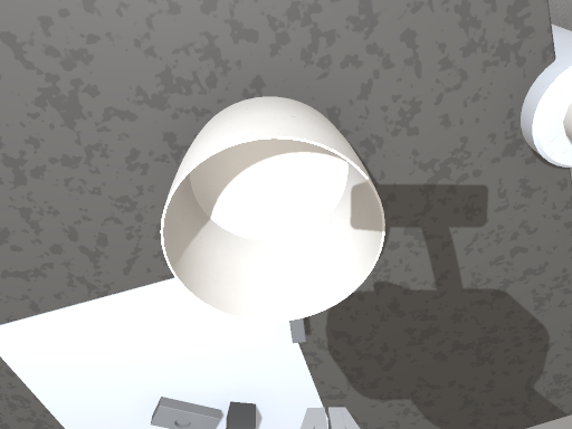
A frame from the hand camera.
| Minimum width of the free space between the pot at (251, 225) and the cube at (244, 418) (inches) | 8.4 inches |
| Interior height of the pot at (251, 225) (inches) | 3.5 inches |
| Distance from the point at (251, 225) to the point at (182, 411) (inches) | 9.5 inches |
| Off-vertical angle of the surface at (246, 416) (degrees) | 0° |
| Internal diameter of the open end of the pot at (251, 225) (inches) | 5.5 inches |
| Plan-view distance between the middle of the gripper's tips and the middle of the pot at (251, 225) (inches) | 2.7 inches |
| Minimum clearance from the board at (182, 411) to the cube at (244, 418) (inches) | 0.3 inches |
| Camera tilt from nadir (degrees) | 32° |
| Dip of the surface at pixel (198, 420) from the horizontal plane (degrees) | 1° |
